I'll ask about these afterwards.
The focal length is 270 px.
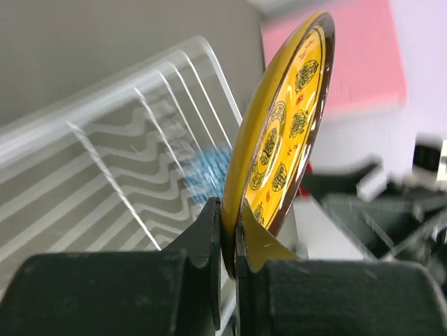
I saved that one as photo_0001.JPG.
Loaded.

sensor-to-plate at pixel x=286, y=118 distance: 0.187 m
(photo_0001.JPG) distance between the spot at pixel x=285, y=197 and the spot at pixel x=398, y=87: 0.551 m
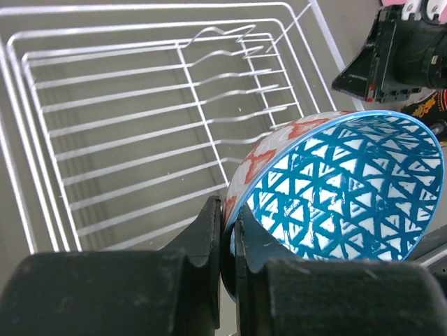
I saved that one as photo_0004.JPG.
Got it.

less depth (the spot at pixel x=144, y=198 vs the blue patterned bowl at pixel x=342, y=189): the blue patterned bowl at pixel x=342, y=189
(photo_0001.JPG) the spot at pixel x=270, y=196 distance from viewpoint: 0.208 m
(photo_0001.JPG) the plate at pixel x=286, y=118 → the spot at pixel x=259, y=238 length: 0.117 m
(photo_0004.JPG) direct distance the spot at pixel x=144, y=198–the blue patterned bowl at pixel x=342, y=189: 0.256 m
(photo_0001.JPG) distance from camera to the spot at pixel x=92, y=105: 0.358 m
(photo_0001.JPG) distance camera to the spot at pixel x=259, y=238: 0.089 m
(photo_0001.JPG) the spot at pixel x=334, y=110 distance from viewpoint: 0.671 m
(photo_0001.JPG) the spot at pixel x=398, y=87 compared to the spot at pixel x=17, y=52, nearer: the spot at pixel x=17, y=52
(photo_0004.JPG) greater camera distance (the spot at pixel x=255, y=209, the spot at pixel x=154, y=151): the spot at pixel x=154, y=151
